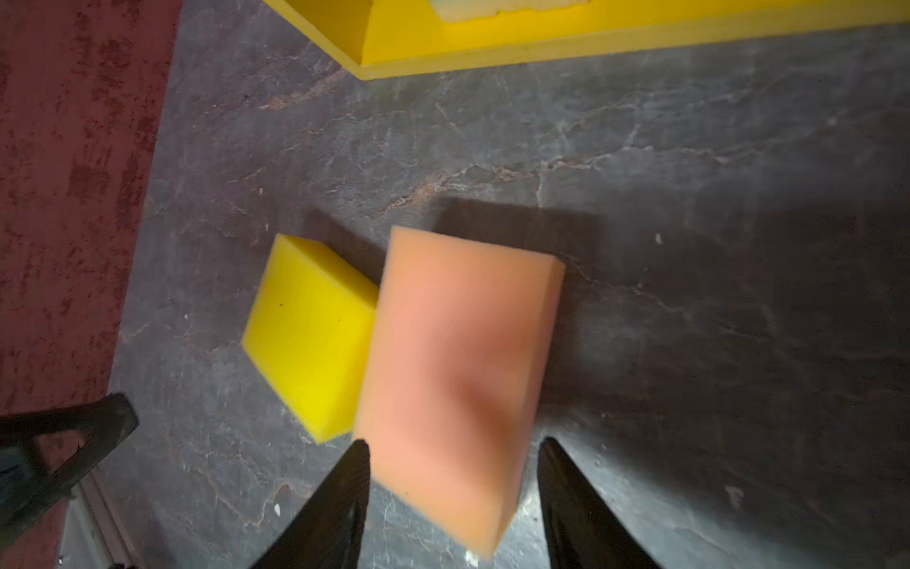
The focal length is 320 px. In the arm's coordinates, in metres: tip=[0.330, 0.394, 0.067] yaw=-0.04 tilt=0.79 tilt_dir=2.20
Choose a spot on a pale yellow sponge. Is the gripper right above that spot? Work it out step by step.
Pale yellow sponge: at (314, 307)
Spot straight below the gripper: (477, 436)
Offset right in the picture: about -0.089 m
Offset up in the picture: about 0.044 m
Picture right, in the arm's axes = (cos(yaw), sin(yaw)) = (cos(-0.04), sin(-0.04)) = (0.999, -0.040)
Picture up, in the arm's axes = (-sin(yaw), cos(yaw)) = (0.040, 0.999)
Move = offset right * picture right + offset up * picture up = -0.089 * (0.999, -0.040) + 0.044 * (0.040, 0.999) = (-0.087, 0.048) m
Target = tip + move = (0.330, 0.394) + (-0.087, 0.048) = (0.243, 0.442) m
Distance to move = sqrt((-0.087)^2 + 0.048^2) = 0.099 m
Lined up (within 0.02 m)? 0.099 >= 0.02, so no
